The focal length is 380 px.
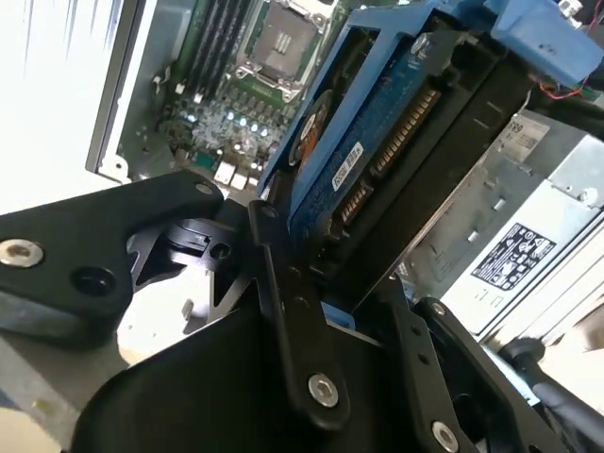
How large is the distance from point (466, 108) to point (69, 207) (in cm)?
9.1

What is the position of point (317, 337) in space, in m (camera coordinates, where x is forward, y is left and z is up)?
(0.077, -0.004, -0.023)

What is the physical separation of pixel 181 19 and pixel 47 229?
0.360 metres

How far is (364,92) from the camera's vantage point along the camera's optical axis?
0.116 m

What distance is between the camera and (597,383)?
0.804m

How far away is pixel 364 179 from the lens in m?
0.101

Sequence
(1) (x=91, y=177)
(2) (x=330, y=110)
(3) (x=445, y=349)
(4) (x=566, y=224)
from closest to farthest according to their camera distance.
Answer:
(3) (x=445, y=349) < (2) (x=330, y=110) < (1) (x=91, y=177) < (4) (x=566, y=224)

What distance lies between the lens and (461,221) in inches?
15.46

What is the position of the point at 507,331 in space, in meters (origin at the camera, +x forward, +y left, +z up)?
(0.618, -0.345, -0.179)

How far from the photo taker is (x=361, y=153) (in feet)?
0.345

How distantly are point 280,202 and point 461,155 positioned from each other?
0.234ft

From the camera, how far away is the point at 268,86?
1.353ft

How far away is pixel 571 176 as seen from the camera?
0.309 metres

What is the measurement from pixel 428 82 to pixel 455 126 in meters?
0.012

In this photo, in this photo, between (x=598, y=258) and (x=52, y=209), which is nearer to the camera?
(x=52, y=209)

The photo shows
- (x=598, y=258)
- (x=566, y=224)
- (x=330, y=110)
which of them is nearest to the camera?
(x=330, y=110)

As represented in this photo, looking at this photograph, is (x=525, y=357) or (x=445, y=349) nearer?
(x=445, y=349)

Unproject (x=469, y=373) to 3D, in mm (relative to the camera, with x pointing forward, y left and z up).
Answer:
(99, -45, -40)

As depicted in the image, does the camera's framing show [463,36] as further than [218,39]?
No

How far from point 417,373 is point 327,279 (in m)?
0.037

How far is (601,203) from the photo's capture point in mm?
321

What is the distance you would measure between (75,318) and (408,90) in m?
0.088

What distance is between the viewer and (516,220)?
330 millimetres
